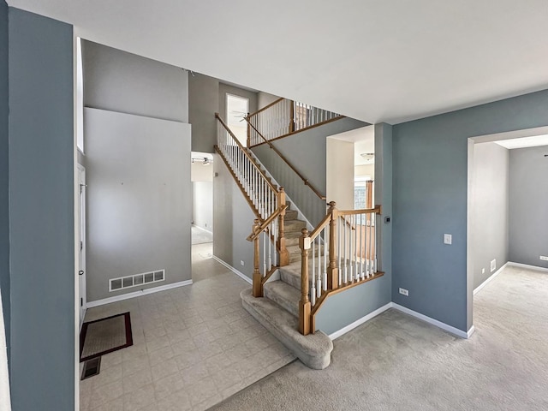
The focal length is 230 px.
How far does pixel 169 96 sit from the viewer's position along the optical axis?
4152mm

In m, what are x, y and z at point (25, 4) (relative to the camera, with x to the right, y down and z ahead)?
(-1.19, -0.96, 1.10)

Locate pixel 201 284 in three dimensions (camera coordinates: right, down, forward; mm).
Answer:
(-1315, 1440, 4191)

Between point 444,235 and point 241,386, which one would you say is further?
point 444,235

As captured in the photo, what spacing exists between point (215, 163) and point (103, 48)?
2820mm

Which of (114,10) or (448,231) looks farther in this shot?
(448,231)

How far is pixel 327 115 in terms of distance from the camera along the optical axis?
405cm

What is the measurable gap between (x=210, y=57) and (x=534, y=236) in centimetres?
673

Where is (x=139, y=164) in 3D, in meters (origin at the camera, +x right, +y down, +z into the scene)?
(-2.21, -0.67, 3.78)

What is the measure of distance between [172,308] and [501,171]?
21.3 ft

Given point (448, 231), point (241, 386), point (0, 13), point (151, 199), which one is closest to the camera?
point (0, 13)

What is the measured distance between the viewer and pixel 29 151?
114cm

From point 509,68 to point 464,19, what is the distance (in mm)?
911

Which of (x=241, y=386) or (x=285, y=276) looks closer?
(x=241, y=386)

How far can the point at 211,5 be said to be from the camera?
115 centimetres

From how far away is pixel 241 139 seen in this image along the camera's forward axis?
866 cm

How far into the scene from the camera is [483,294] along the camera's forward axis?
371cm

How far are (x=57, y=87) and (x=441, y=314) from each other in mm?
4102

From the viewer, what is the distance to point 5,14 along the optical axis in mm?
1097

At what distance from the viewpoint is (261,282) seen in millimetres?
3252

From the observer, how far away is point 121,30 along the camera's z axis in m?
1.32

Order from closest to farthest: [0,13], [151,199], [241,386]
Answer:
[0,13] → [241,386] → [151,199]

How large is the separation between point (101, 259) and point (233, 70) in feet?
11.2
